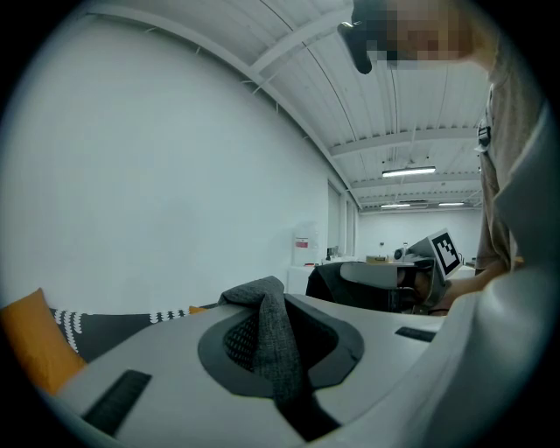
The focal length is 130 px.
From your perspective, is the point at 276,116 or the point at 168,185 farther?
the point at 276,116

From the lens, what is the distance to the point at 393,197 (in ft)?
13.216

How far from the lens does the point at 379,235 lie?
4794 millimetres

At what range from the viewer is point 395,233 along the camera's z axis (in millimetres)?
4438

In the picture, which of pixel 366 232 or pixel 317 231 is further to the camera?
pixel 366 232

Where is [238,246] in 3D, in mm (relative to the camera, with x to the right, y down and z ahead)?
(-331, 171, 1008)

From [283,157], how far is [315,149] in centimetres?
113.0

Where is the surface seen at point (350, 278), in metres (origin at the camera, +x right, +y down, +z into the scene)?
(0.089, 0.068, 0.149)

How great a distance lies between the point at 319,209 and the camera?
221.7 centimetres

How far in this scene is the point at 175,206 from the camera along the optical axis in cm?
67.2

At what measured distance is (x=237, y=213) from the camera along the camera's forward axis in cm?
101.4

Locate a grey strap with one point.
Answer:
(263,307)

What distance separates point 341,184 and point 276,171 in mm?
2803

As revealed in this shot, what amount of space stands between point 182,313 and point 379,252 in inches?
249.94

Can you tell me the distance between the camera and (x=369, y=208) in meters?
4.893

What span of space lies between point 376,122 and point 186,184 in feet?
8.461

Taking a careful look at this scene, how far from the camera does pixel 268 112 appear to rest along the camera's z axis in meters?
1.303

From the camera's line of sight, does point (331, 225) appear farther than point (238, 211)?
Yes
